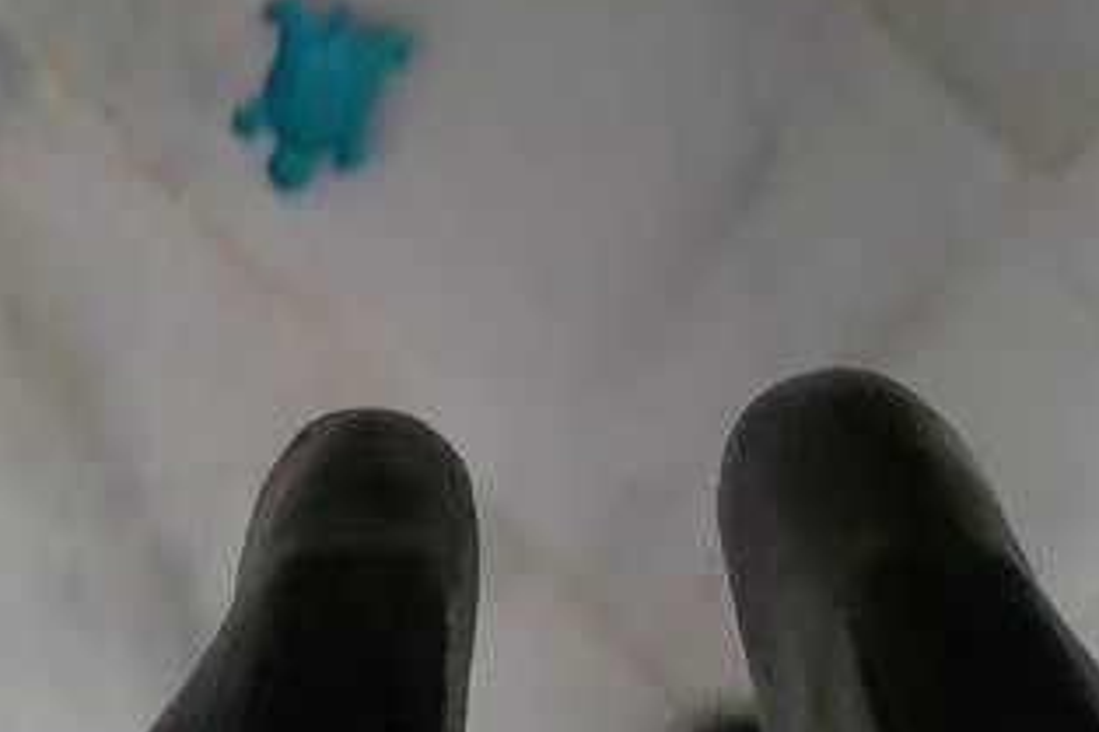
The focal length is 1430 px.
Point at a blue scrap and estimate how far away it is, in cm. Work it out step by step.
Pixel: (316, 85)
Edges: (273, 183), (349, 6)
Size in pixels = sqrt((349 - 273)**2 + (183 - 6)**2) = 193 px
True size ~ 9.2 cm
Distance = focal length * true size / size in pixels = 1430 * 9.2 / 193 = 68.2 cm
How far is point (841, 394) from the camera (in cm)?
10.1
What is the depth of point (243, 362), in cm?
69.3
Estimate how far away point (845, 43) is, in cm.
68.1
